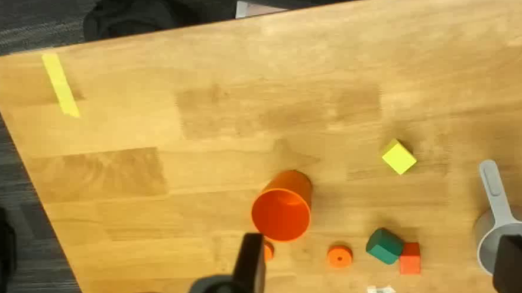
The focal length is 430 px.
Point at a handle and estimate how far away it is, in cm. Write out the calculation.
Pixel: (487, 168)
Edge pixels: (486, 160), (505, 223)
Apparent size = √((505 - 486)² + (223 - 160)²) = 66 px
Real size ≈ 8.0 cm
Distance from the camera = focal length · real size / apparent size = 430 · 8.0 / 66 = 52.1 cm
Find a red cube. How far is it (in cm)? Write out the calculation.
Pixel: (411, 250)
Edge pixels: (409, 243), (409, 274)
Apparent size = 274 - 243 = 31 px
Real size ≈ 4.4 cm
Distance from the camera = focal length · real size / apparent size = 430 · 4.4 / 31 = 61.0 cm
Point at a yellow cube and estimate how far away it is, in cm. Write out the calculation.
Pixel: (398, 157)
Edge pixels: (386, 146), (409, 168)
Apparent size = √((409 - 386)² + (168 - 146)²) = 32 px
Real size ≈ 4.0 cm
Distance from the camera = focal length · real size / apparent size = 430 · 4.0 / 32 = 53.8 cm
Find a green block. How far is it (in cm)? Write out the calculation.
Pixel: (384, 246)
Edge pixels: (370, 236), (399, 255)
Apparent size = √((399 - 370)² + (255 - 236)²) = 35 px
Real size ≈ 4.8 cm
Distance from the camera = focal length · real size / apparent size = 430 · 4.8 / 35 = 59.0 cm
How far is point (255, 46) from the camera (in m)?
0.53
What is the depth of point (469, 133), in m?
0.54
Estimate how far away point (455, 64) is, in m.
0.51
